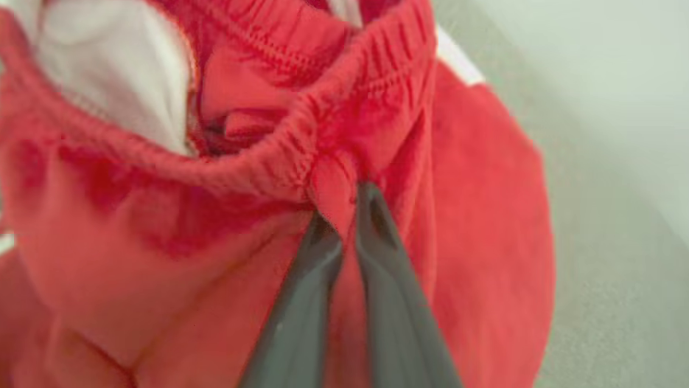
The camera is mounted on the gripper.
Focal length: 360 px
Q1. how far apart pixel column 576, row 274 and the pale wall at column 647, row 52
Report lengths in millimeters.
A1. approx. 259 mm

Q2. What is the true 3D distance from pixel column 634, row 78 to pixel column 544, row 60 (millimeters)?
A2. approx. 90 mm

Q3. How much distance lies between pixel column 653, row 12 and pixel column 631, row 61, point to point (millimeters)?
A3. approx. 51 mm

Q4. How far does the camera sit from the pale wall at column 647, row 52 (millimeters)?
A4. approx. 340 mm

Q5. What is the distance between the camera and pixel column 544, row 60 (millimeters)?
A5. approx. 389 mm

Q6. Figure out whether pixel column 576, row 274 or pixel column 634, row 78 is nearer the camera.
A6. pixel column 576, row 274

Q7. More than 100 mm between the camera and pixel column 595, row 330? (yes/no)
A7. yes

